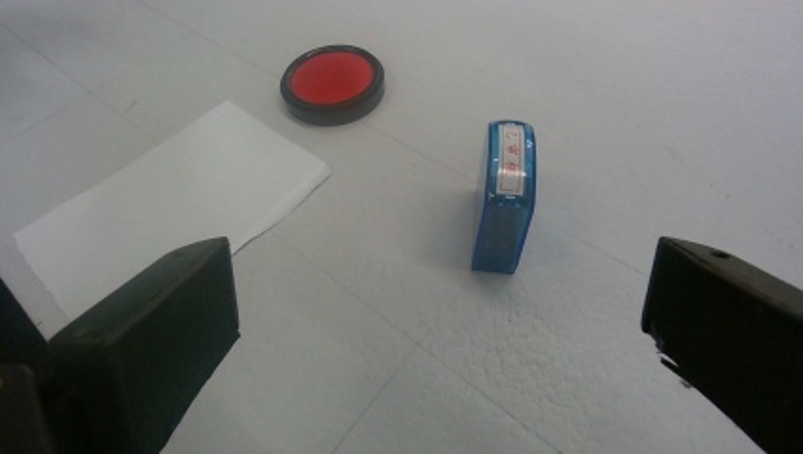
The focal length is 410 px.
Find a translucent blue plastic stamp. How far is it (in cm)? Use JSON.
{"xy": [506, 186], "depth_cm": 15.8}
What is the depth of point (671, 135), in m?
0.24
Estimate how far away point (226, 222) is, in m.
0.23
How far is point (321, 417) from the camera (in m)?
0.17
